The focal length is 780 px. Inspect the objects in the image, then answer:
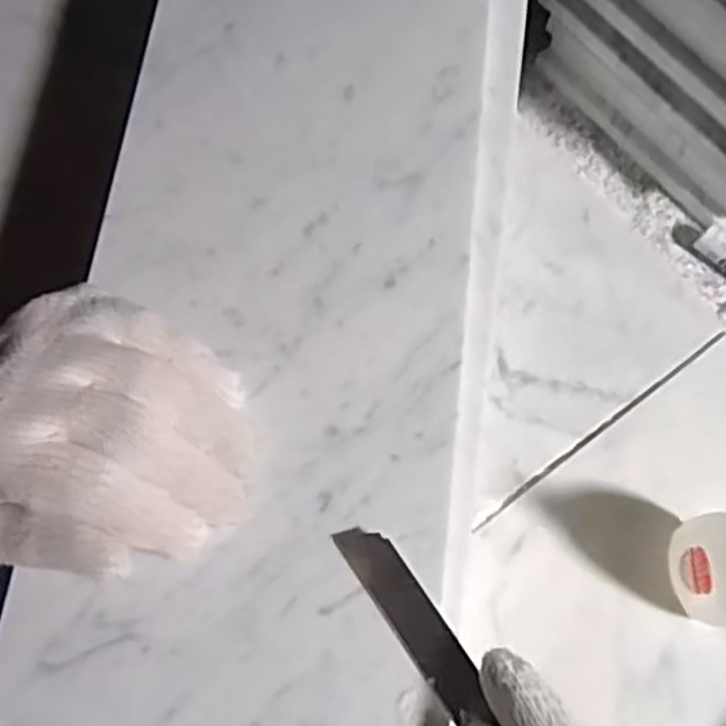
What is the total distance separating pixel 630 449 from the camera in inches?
14.93

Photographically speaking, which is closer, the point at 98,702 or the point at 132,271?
the point at 98,702

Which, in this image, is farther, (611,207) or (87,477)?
(611,207)

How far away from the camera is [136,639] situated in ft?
0.887

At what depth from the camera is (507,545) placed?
0.367 m

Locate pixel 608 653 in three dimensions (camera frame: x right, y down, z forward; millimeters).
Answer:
(106, 127, 353)

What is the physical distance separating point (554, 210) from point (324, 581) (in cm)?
24.2

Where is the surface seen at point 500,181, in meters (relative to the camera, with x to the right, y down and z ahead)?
(0.059, -0.079, 0.340)

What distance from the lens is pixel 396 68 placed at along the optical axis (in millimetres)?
344

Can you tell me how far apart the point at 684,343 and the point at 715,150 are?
0.097m

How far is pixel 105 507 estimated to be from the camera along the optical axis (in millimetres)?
243

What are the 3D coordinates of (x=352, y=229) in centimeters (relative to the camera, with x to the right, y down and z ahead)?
(-0.5, -5.5, 31.7)

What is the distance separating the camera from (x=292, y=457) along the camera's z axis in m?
0.289

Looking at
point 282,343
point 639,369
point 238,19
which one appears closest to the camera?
point 282,343

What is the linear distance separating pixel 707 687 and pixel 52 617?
273 millimetres

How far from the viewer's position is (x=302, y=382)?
299 mm

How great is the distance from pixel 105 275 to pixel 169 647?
0.143 metres

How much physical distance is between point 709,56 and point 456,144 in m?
0.136

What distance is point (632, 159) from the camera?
0.440m

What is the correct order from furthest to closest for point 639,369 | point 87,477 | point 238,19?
point 639,369 > point 238,19 > point 87,477

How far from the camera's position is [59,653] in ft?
0.879

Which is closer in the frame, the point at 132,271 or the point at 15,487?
the point at 15,487

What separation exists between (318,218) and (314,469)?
0.103m
